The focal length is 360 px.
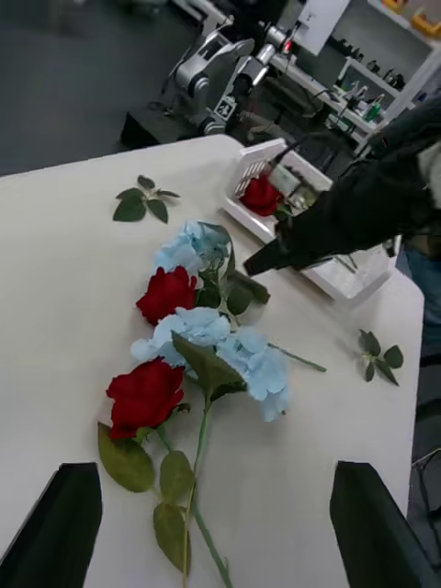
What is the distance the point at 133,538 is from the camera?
31.3 centimetres

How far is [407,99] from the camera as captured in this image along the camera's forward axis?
4.54 m

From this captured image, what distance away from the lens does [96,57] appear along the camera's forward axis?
3074 mm

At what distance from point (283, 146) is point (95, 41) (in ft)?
11.08

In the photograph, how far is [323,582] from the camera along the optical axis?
0.36 m

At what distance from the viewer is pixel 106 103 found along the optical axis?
261.2 centimetres

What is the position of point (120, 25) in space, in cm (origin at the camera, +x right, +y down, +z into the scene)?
(-109.2, -301.3, 398.2)

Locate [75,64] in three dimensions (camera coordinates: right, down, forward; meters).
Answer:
(-1.117, -1.800, 2.790)

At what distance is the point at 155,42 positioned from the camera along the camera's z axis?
4.15 m

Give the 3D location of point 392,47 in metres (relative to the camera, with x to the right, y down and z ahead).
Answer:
(2.183, -3.101, 4.464)

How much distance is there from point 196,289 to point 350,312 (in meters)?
0.38

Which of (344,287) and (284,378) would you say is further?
(344,287)

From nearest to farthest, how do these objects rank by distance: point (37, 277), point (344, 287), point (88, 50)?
point (37, 277)
point (344, 287)
point (88, 50)

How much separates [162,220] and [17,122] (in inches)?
74.20

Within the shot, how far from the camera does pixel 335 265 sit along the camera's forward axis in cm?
81.4

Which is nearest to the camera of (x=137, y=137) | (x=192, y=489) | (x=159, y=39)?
(x=192, y=489)

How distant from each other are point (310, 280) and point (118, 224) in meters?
0.39

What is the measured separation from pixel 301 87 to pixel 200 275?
10.221 ft

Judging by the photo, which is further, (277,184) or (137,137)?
(137,137)

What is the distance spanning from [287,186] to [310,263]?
105mm

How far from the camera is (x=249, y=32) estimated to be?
1898mm

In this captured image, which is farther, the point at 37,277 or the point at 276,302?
the point at 276,302

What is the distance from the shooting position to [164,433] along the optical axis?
386mm
